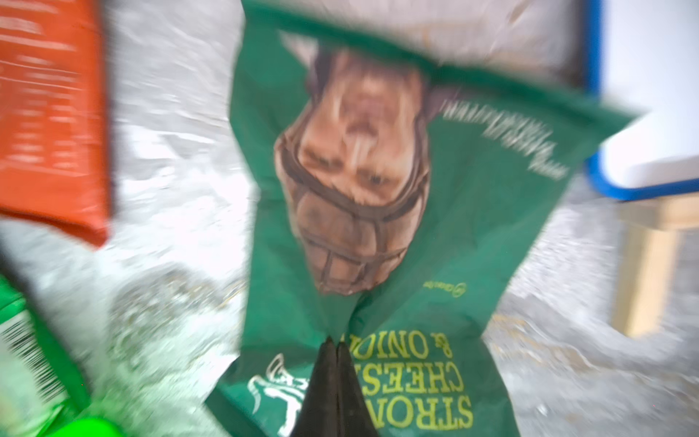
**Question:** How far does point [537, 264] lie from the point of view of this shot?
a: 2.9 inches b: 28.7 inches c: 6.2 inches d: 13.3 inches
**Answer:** c

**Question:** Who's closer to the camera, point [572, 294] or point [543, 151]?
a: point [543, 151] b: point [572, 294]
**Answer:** a

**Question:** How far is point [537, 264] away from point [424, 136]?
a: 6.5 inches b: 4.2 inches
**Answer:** b

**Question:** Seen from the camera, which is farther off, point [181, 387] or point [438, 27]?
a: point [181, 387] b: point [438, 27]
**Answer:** a

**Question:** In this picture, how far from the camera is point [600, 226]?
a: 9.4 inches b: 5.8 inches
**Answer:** b

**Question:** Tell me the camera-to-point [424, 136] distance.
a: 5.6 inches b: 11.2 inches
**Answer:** a

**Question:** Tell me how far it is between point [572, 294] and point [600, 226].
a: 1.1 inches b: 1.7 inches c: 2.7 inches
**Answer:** b

